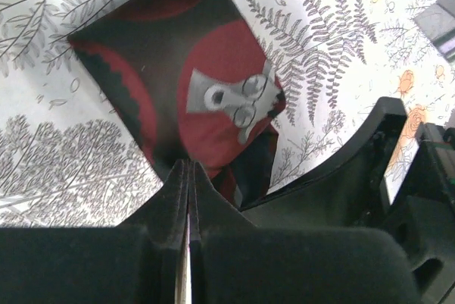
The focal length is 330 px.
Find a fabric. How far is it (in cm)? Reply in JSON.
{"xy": [170, 53], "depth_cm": 13.6}
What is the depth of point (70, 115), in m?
0.172
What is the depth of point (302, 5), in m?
0.221
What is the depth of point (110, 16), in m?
0.139
